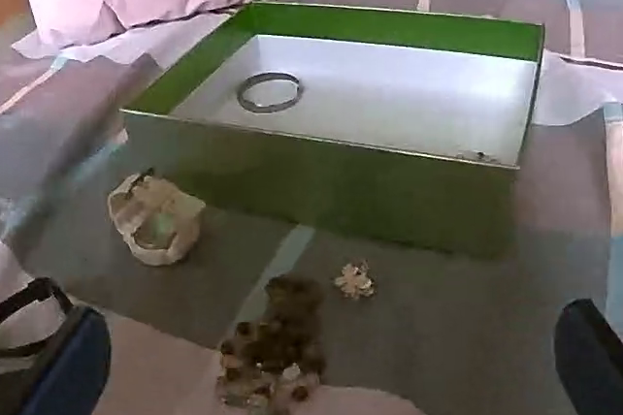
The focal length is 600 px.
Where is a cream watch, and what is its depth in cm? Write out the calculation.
Pixel: (156, 228)
Endpoints: (121, 182), (190, 251)
Span in pixels = sqrt((190 - 121)^2 + (251 - 182)^2) = 98 px
Actual span: about 6.2 cm
Distance = focal length * actual span / span in pixels = 600 * 6.2 / 98 = 38.0 cm
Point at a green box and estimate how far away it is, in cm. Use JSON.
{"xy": [345, 183], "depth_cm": 36.0}
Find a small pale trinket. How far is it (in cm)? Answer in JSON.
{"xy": [355, 280], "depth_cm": 34.1}
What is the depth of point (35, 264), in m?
0.378
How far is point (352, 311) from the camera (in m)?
0.334
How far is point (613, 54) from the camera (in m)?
0.560
